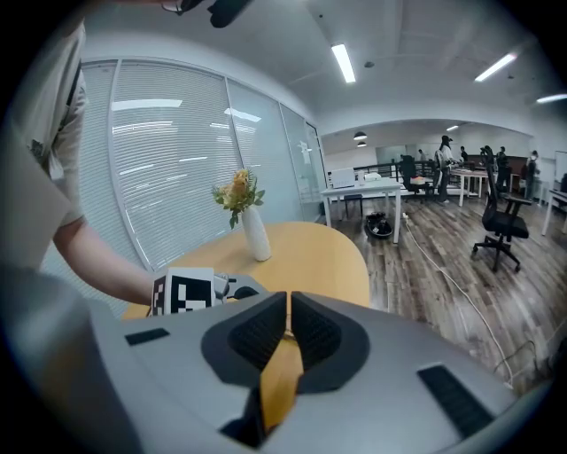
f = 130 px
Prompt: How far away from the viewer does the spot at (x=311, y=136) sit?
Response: I'd estimate 3002 mm.

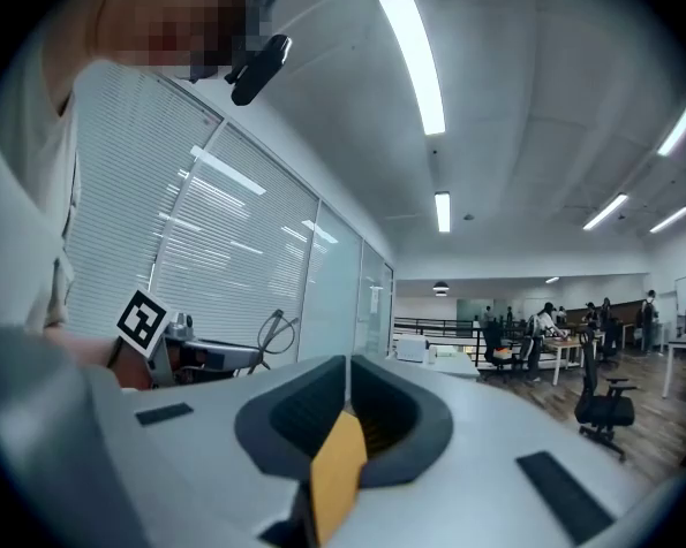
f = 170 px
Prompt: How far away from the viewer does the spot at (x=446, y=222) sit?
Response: I'd estimate 2614 mm.

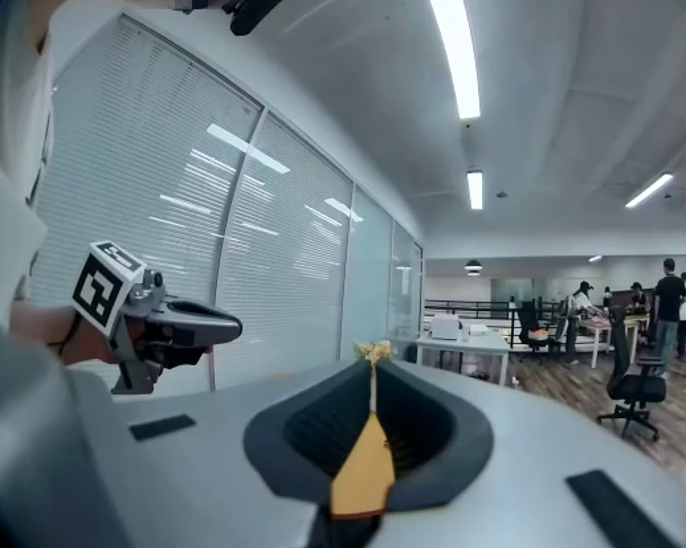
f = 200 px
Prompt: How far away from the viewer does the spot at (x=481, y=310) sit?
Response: I'd estimate 5261 mm.

